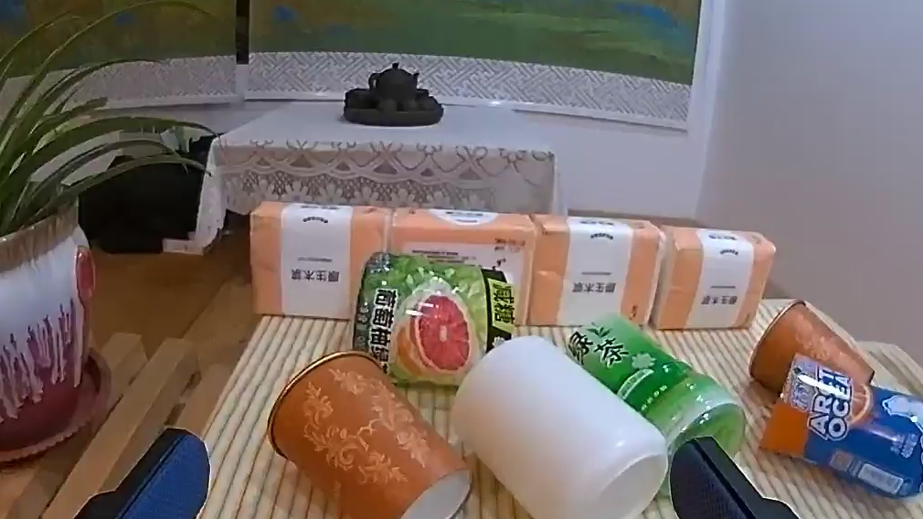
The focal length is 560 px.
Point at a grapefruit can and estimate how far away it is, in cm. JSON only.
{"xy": [429, 320], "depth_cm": 33.1}
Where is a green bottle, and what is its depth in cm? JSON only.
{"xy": [684, 402], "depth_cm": 27.0}
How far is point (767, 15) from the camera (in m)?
1.347
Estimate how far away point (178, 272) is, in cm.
124.1
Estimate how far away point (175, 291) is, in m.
1.157
